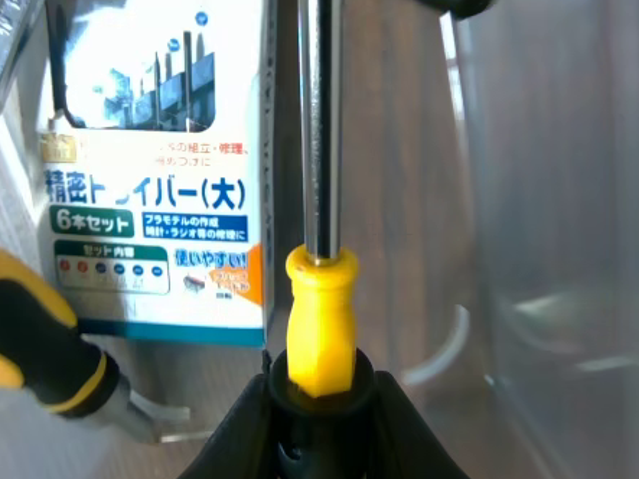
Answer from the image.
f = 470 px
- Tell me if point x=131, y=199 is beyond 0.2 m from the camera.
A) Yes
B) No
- B
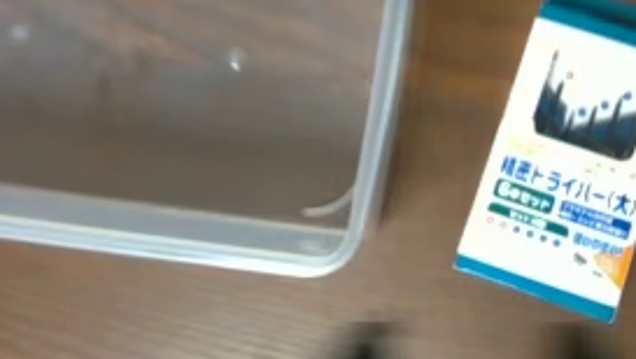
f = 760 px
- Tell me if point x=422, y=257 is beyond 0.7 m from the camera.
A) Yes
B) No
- B
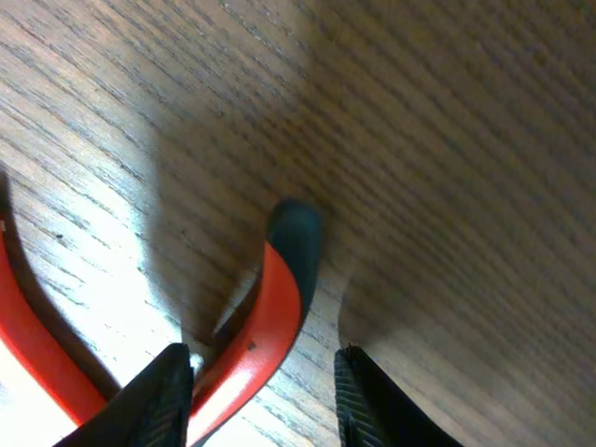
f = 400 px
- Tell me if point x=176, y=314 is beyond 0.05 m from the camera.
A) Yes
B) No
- A
